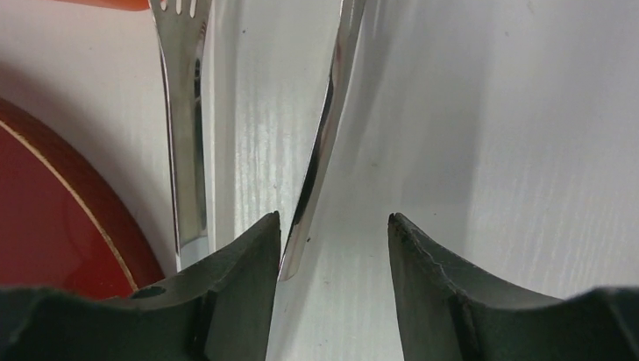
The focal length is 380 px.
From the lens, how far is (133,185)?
183 millimetres

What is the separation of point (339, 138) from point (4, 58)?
16.3 centimetres

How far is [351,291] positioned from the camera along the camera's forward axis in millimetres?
171

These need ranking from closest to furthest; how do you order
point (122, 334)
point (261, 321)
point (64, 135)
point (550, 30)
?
point (122, 334), point (261, 321), point (550, 30), point (64, 135)

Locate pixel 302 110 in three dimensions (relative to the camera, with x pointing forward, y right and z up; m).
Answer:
(0.158, -0.007, 0.029)

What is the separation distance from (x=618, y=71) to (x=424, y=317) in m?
0.12

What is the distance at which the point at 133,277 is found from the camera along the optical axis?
164mm

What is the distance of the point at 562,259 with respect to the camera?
148mm

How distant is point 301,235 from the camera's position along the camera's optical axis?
170 mm

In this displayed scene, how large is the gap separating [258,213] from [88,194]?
0.07 m

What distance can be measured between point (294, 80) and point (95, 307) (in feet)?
0.42

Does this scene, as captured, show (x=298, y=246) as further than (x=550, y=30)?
Yes

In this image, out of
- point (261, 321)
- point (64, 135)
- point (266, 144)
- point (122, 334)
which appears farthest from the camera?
point (64, 135)

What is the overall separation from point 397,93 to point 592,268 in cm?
10.5

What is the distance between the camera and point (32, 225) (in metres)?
0.20

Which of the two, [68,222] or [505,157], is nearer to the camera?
[505,157]

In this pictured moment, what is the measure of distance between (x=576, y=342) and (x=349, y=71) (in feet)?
0.42

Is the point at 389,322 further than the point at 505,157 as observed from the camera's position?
Yes

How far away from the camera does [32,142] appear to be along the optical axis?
160 mm

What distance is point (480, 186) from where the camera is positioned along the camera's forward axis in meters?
0.15

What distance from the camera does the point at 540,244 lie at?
0.487ft

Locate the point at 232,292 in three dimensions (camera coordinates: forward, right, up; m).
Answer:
(0.080, -0.018, -0.023)

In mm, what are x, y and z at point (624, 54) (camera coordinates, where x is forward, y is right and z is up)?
(128, 108, 45)
